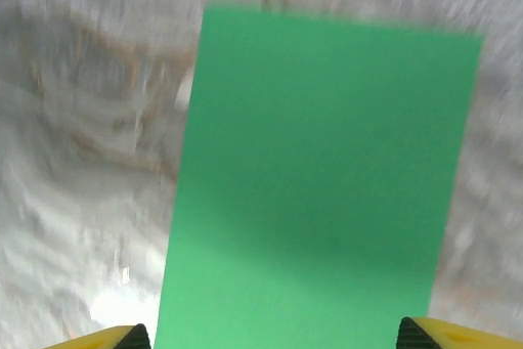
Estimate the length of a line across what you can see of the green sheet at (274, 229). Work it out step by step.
Physical size ~ 9.6 cm
Edges: (175, 214), (438, 254)
Size in pixels = sqrt((438 - 175)**2 + (254 - 214)**2) = 266 px
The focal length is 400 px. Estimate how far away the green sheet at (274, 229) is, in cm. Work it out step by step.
Distance from the camera = focal length * physical size / size in pixels = 400 * 9.6 / 266 = 14.4 cm
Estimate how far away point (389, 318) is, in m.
0.141
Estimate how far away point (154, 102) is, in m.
0.149
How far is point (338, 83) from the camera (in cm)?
14.0
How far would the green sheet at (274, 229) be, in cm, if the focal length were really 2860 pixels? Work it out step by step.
Distance from the camera = focal length * physical size / size in pixels = 2860 * 9.6 / 266 = 103.2 cm
